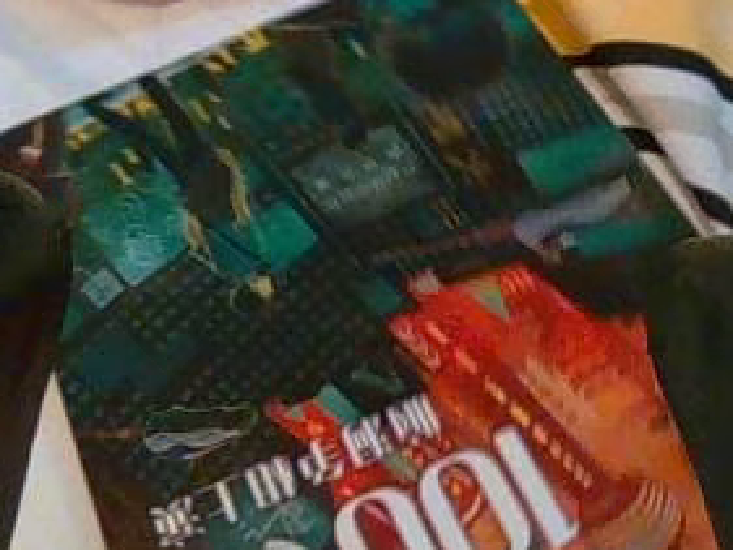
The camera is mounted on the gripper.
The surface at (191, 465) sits 23 centimeters from the camera.
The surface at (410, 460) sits 23 centimeters from the camera.
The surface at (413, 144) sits 27 centimeters from the camera.
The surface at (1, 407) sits 9 centimeters from the camera.
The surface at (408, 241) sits 25 centimeters from the camera.
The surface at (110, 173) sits 27 centimeters from the camera.
